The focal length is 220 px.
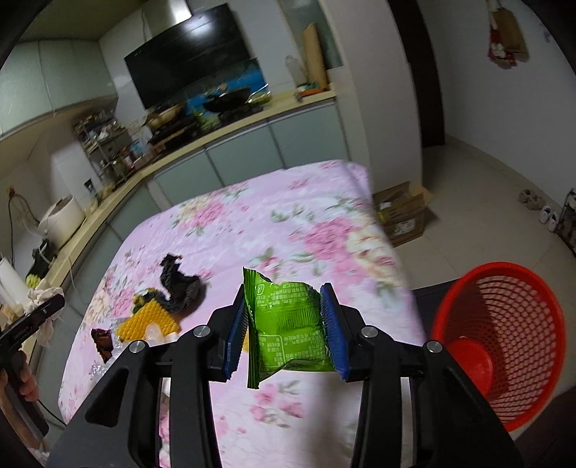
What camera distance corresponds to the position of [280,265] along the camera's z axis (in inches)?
11.51

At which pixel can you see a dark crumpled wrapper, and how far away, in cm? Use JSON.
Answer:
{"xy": [180, 284], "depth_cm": 27.3}

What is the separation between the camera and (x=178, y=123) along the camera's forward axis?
3.559 feet

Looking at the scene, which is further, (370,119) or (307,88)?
(307,88)

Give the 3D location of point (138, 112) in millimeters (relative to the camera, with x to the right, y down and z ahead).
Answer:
(-1160, -974, 1243)

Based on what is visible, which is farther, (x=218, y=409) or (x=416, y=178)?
(x=416, y=178)

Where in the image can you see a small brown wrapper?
[103,340]

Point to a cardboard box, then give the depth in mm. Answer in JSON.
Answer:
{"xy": [403, 212], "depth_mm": 969}

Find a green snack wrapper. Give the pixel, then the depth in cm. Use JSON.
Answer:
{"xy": [288, 328], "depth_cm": 9.8}

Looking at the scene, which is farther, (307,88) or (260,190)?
(307,88)

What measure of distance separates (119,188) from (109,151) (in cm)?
37.7

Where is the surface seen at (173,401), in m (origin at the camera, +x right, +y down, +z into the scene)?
(-0.031, 0.045, 0.042)

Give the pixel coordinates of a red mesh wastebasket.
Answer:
(504, 346)

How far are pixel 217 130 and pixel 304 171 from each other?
0.795m

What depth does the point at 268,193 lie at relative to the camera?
46.0cm

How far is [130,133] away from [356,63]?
1694 mm

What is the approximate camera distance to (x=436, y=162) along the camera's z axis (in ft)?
5.084

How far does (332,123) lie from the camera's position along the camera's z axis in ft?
3.548

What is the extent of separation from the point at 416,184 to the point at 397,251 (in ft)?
1.300

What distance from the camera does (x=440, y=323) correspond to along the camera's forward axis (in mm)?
172

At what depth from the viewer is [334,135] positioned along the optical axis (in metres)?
1.125

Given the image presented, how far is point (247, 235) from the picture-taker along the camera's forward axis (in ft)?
1.215
